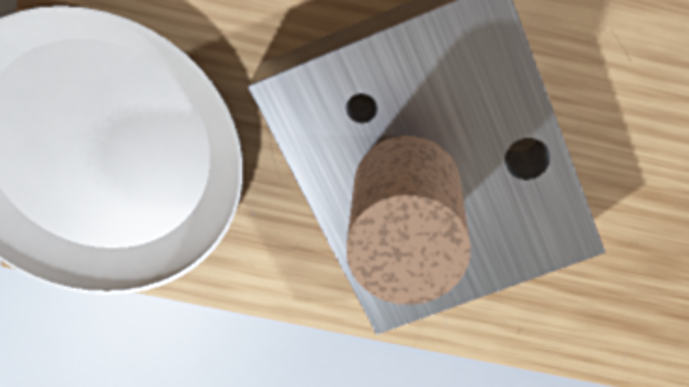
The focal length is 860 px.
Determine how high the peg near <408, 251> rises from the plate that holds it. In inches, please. About 2.5 inches.
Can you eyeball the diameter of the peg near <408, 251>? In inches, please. About 2.0 inches.
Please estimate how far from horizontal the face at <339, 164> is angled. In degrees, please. About 0°.
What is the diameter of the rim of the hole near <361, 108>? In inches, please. About 0.6 inches.
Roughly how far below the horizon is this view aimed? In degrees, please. About 65°.
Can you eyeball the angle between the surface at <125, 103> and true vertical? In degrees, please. About 90°.
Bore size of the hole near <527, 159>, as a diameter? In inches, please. About 0.9 inches.
